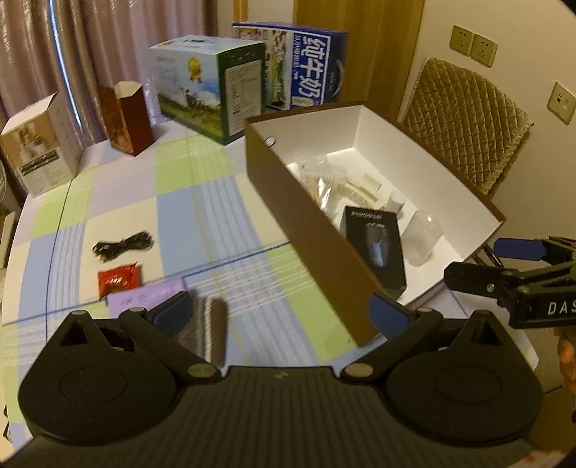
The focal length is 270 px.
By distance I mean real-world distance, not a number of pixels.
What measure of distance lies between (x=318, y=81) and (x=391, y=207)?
327mm

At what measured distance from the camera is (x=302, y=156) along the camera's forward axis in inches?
19.31

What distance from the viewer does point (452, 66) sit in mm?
592

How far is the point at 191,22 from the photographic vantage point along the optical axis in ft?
3.231

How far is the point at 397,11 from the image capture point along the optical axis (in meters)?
0.581

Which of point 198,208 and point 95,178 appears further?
point 95,178

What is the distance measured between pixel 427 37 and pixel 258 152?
32.34 inches

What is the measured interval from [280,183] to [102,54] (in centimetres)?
127.4

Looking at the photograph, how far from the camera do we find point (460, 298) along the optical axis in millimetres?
323

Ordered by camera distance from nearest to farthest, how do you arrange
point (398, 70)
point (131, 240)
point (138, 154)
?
point (131, 240), point (138, 154), point (398, 70)

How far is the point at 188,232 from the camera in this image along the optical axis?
0.387 meters

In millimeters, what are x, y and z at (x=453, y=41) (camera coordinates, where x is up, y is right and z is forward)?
(601, 554, 565)

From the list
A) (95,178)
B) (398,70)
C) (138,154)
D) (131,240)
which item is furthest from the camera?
(398,70)

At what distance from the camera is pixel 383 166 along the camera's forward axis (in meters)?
0.478

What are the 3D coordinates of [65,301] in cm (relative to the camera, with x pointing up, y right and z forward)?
(-10.9, -32.0, 29.2)

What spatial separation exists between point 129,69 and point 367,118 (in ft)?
4.024

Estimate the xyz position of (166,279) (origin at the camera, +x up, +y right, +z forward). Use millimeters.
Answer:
(-68, -155, 336)

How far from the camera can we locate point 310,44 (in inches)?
18.30

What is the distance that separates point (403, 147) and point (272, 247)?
0.279 m

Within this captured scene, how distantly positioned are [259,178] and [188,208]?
12.4 cm

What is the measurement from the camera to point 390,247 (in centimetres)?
32.4

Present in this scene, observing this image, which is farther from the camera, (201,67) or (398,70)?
(398,70)

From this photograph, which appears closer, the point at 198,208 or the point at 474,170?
the point at 198,208
